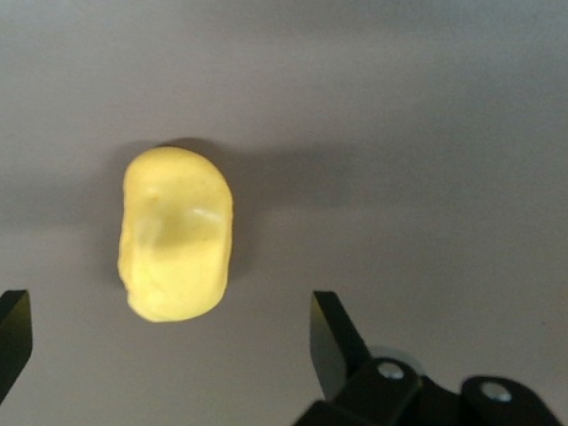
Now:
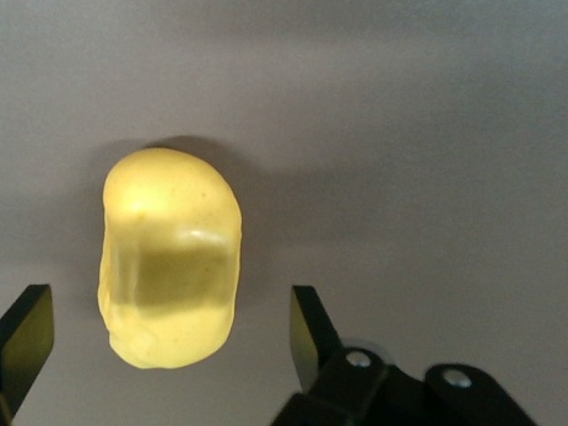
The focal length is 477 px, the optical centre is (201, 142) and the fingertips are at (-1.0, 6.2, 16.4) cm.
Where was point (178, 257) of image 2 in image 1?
[182, 230]
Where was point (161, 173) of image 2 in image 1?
[170, 167]
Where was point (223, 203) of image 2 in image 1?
[218, 188]
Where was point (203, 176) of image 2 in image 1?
[202, 168]
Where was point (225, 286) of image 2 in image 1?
[220, 253]
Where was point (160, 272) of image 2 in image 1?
[168, 243]
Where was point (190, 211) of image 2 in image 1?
[192, 195]
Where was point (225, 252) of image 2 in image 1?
[219, 225]
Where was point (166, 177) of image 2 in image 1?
[173, 169]
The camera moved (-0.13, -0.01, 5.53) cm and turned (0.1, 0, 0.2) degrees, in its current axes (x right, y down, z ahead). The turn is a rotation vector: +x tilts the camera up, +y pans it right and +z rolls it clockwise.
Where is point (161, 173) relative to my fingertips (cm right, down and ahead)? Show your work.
In image 1: (170, 167)
Lens distortion: small
Without the rotation = (170, 167) rotated by (-0.1, 0, -0.2) degrees = (170, 168)
Disparity in x = 170 - 161 = 9 px, too small to triangulate
Depth ≈ 17.4 cm
Right of the camera = (x - centre x) · depth / focal length = (161 - 201) · 17.4 / 477 = -1.5 cm
Down from the camera = (y - centre y) · depth / focal length = (173 - 142) · 17.4 / 477 = 1.1 cm
Offset = (right, down, depth) - fingertips = (-1.5, 1.1, 17.4) - (-1.0, 6.2, 16.4) = (-0.5, -5.1, 1.0) cm
If I closed now, would that point be between the fingertips? no
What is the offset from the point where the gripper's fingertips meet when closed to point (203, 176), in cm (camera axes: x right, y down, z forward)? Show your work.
In image 1: (202, 168)
Lens distortion: small
Without the rotation = (202, 168) rotated by (-0.1, 0, -0.2) degrees = (202, 169)
Disparity in y = 169 - 176 = -7 px, too small to triangulate
Depth ≈ 17.8 cm
Right of the camera = (x - centre x) · depth / focal length = (203 - 201) · 17.8 / 477 = 0.1 cm
Down from the camera = (y - centre y) · depth / focal length = (176 - 142) · 17.8 / 477 = 1.3 cm
Offset = (right, down, depth) - fingertips = (0.1, 1.3, 17.8) - (-1.0, 6.2, 16.4) = (1.1, -4.9, 1.4) cm
If I closed now, would that point be between the fingertips? no
